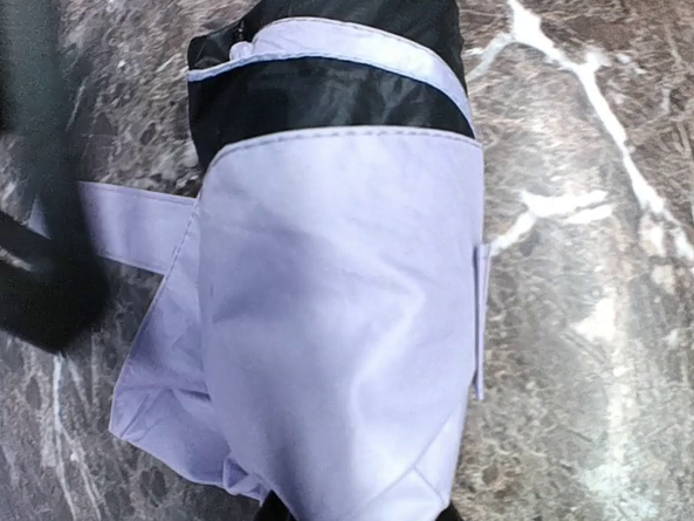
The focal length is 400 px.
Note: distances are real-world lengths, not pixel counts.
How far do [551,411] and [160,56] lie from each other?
20.7cm

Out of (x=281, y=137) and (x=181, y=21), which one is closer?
(x=281, y=137)

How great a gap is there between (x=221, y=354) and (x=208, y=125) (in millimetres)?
50

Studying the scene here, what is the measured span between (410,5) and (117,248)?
0.447ft

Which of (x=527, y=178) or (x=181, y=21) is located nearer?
(x=527, y=178)

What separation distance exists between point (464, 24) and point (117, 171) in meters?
0.15

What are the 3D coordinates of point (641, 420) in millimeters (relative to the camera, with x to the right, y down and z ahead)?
(95, 52, 98)

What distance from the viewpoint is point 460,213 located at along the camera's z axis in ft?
0.24

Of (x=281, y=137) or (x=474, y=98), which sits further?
(x=474, y=98)

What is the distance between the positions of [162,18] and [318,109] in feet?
0.49

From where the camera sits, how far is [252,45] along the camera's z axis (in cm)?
7.7

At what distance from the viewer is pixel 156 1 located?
0.16m

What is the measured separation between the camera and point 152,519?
0.07 m

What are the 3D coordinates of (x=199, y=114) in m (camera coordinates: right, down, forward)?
(-0.035, -0.035, 0.088)

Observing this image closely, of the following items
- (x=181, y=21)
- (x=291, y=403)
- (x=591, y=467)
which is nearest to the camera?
(x=291, y=403)

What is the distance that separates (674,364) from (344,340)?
11.6cm

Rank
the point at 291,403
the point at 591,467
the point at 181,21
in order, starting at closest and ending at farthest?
the point at 291,403 < the point at 591,467 < the point at 181,21

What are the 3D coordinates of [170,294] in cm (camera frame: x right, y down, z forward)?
(-5.2, 1.0, 11.0)

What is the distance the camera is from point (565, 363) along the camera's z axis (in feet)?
0.35

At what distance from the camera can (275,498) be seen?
66 millimetres

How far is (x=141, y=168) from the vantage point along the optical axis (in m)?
0.15

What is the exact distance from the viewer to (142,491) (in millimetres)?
67

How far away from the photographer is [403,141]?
6.7 cm
